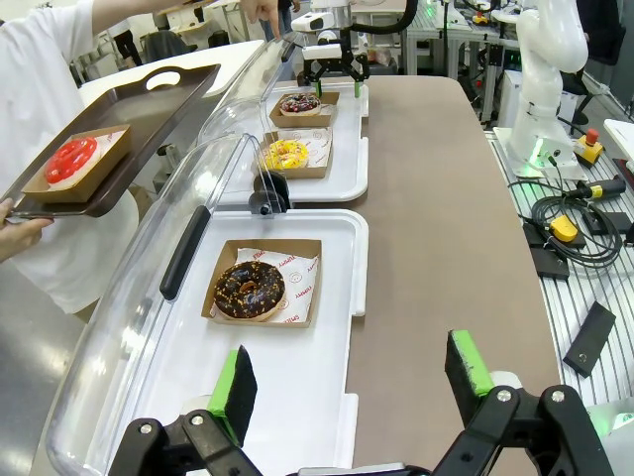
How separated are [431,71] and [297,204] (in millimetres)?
2782

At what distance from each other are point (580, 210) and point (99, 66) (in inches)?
211.20

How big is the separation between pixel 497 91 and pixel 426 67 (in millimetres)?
765

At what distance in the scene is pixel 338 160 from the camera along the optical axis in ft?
2.174

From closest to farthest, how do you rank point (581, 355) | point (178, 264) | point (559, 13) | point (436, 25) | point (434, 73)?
point (178, 264) → point (581, 355) → point (559, 13) → point (436, 25) → point (434, 73)

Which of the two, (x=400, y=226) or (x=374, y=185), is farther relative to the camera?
(x=374, y=185)

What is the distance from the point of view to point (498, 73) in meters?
2.090

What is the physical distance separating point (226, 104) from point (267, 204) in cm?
17.3

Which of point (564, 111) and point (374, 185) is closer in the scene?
point (374, 185)

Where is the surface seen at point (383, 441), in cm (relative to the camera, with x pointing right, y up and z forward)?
(7.3, -21.2, 33.7)

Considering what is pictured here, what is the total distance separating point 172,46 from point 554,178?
3518mm

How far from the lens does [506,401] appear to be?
0.083 m

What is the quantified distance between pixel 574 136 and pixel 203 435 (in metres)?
3.016

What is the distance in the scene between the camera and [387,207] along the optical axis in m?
0.570

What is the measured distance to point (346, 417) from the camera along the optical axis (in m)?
0.336

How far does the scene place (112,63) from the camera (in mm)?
3968

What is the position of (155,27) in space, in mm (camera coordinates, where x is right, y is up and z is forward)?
(-2078, 2788, 3745)

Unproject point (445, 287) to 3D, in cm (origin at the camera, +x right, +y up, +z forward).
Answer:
(17.5, -6.0, 45.8)

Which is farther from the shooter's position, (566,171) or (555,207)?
(566,171)

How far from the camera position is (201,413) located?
91 mm

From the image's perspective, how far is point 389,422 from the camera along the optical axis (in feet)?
1.147

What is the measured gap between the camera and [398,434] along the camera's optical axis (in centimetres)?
33.9

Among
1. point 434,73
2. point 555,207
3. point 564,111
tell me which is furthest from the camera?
point 434,73
